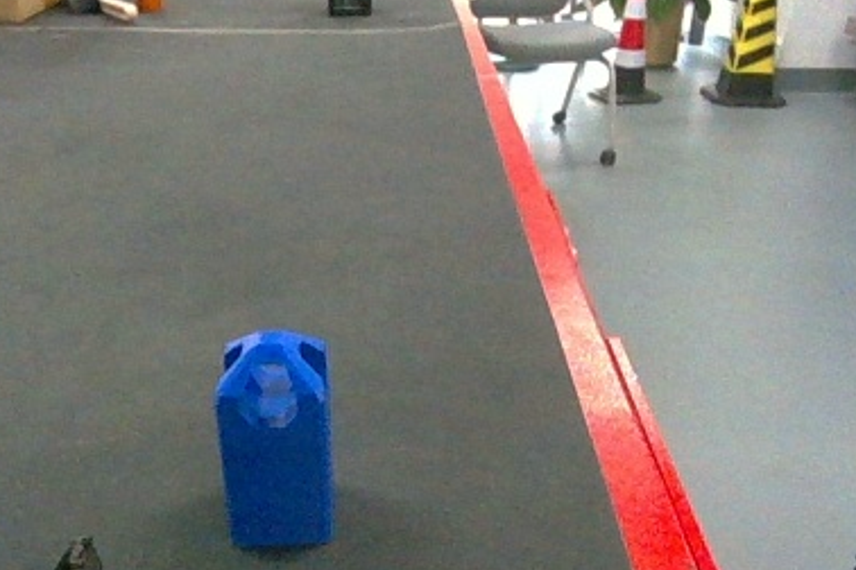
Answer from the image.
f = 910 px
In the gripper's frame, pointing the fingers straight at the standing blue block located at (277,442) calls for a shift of 57 mm left and 155 mm down.
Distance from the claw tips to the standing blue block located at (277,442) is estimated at 284 mm.
